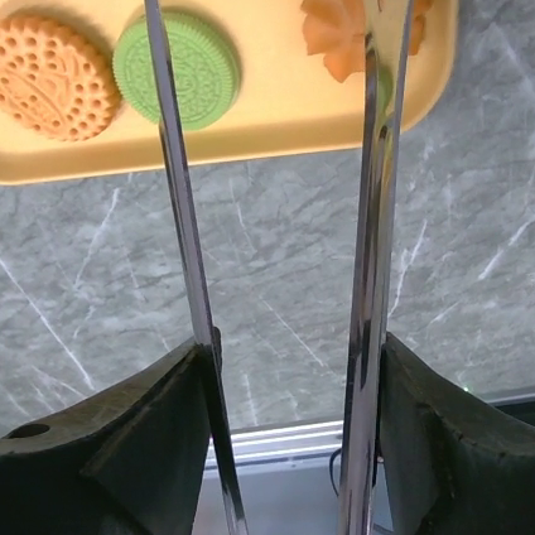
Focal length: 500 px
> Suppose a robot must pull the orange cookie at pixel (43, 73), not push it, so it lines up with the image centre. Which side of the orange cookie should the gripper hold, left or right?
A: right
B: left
A
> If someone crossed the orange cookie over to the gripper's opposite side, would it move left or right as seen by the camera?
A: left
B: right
B
